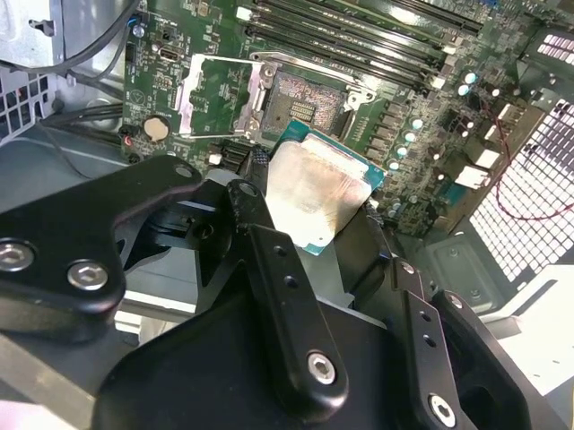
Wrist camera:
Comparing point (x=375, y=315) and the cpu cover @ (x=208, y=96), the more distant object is the cpu cover @ (x=208, y=96).
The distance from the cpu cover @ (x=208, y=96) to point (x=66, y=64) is 10 centimeters.
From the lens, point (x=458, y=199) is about 32 centimeters away.
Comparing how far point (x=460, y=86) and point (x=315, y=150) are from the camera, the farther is point (x=460, y=86).
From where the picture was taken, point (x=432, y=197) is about 34 centimeters away.
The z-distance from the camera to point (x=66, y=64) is 21 centimeters.
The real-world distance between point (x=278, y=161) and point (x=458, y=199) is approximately 25 centimeters.
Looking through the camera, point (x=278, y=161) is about 14 centimeters away.
